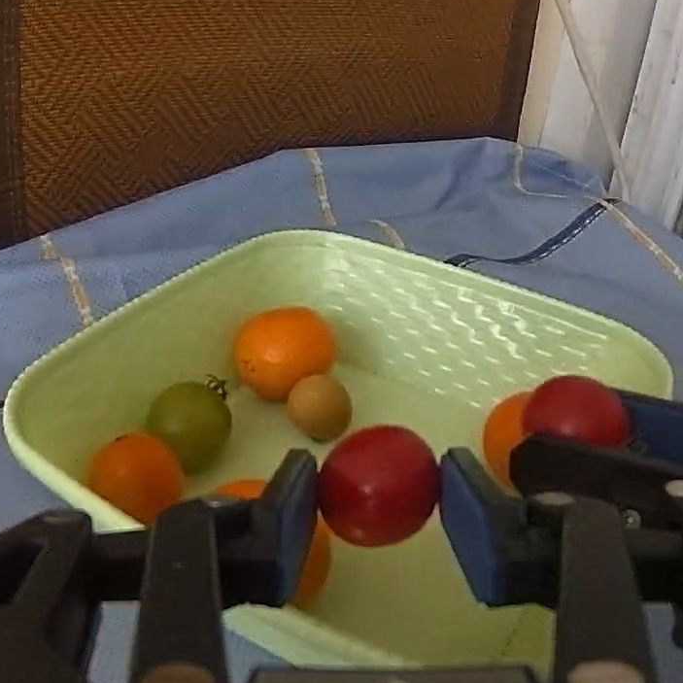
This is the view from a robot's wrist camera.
Question: If the items were numbered upward starting from the bottom of the picture, which of the red tomato @ (381, 473) or the orange fruit @ (284, 347) gets the smaller number?
Answer: The red tomato

Question: Would the red tomato @ (381, 473) have to move leftward in the image to sit directly above or below the green fruit @ (187, 417)?
Answer: Yes

Question: Relative to the orange fruit @ (284, 347), does the red tomato @ (381, 473) belong to the foreground or the background of the shot?
Answer: The foreground

Question: Reading the scene left to right like a line of text, which comes first, the red tomato @ (381, 473) or the green fruit @ (187, 417)?
Answer: The green fruit

